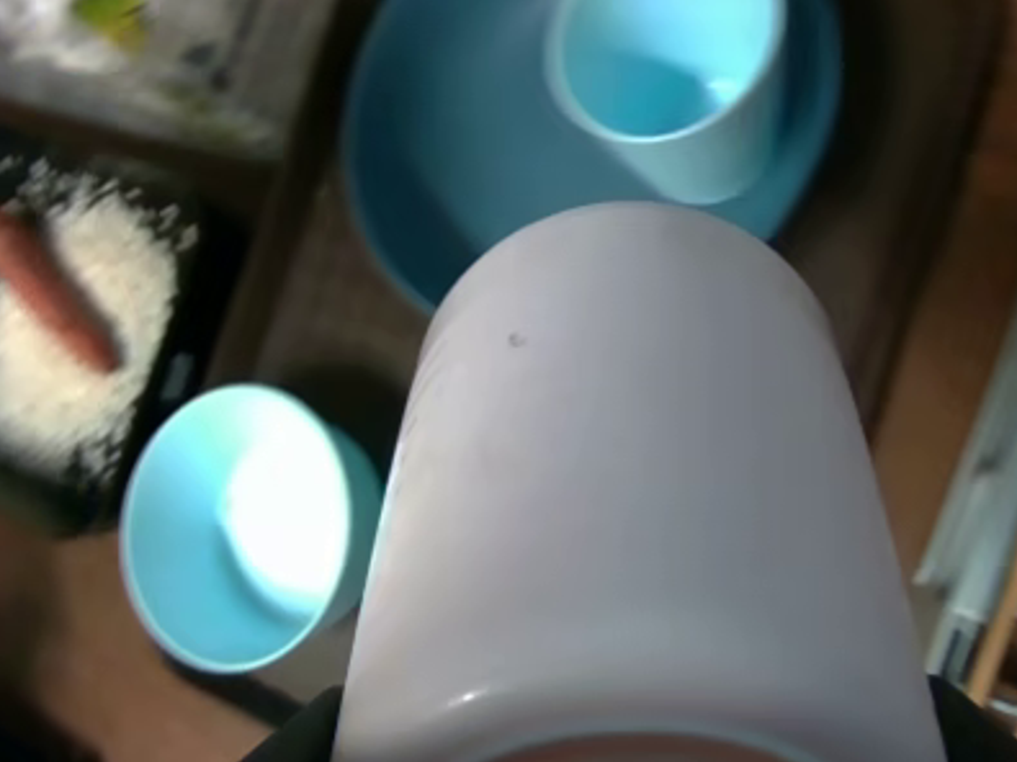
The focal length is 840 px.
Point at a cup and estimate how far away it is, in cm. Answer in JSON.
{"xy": [660, 55], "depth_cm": 32.2}
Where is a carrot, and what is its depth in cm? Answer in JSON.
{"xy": [3, 238], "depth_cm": 44.6}
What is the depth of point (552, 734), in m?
0.063
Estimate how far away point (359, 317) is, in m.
0.397
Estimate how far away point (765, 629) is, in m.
0.066
